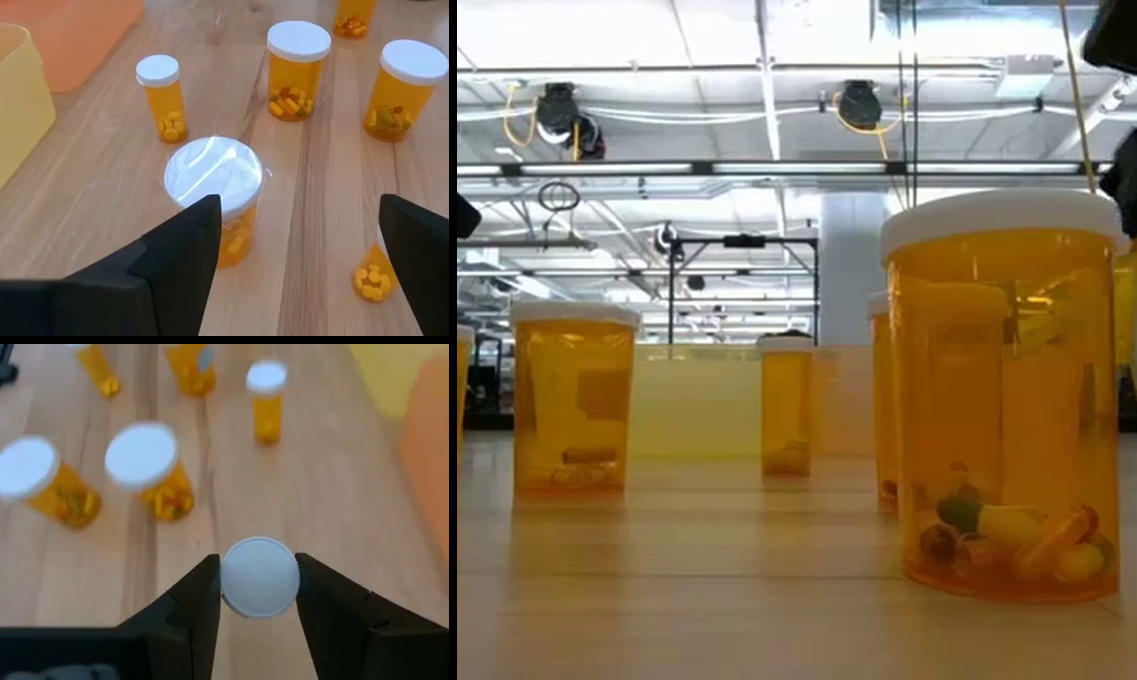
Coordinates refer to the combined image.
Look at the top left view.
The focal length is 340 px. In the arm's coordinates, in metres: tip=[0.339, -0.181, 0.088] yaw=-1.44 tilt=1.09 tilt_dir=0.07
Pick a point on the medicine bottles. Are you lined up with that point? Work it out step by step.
Medicine bottles: pixel (299, 71)
Going straight down, the gripper lands at: (273, 305)
Offset right in the picture ≈ 0.014 m
Offset up in the picture ≈ 0.141 m
Picture right, in the arm's axes = (cos(yaw), sin(yaw)) = (cos(-1.44), sin(-1.44)) = (0.130, -0.991)
Picture up, in the arm's axes = (-sin(yaw), cos(yaw)) = (0.991, 0.130)
Move = offset right · picture right + offset up · picture up = 0.014 · (0.130, -0.991) + 0.141 · (0.991, 0.130) = (0.142, 0.004) m
Goal = tip + move = (0.339, -0.181) + (0.142, 0.004) = (0.481, -0.177) m
Distance to move = √(0.142² + 0.004²) = 0.142 m
Lined up (within 0.02 m)? 0.142 ≥ 0.02, so no
